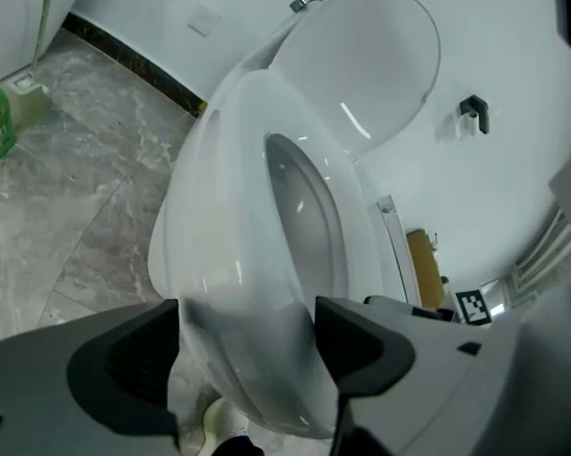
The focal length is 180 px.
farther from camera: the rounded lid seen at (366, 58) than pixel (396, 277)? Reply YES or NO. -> NO
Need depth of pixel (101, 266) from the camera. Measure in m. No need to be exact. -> About 0.28 m
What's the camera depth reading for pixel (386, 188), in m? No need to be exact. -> About 1.00 m
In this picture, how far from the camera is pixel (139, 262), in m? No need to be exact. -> About 0.35 m
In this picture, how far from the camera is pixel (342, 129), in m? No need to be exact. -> About 0.40 m
